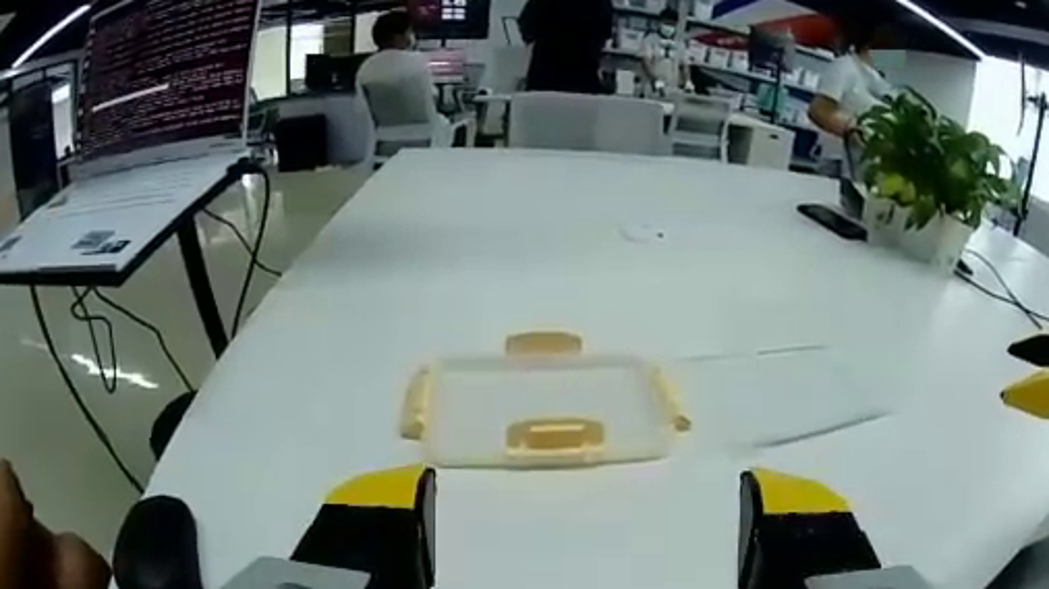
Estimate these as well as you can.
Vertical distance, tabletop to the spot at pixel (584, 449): 1.6 centimetres.
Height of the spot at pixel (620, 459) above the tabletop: 0.0 centimetres.
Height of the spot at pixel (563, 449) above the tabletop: 1.7 centimetres.
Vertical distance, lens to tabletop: 23.3 centimetres.
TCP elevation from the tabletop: 13.2 centimetres.
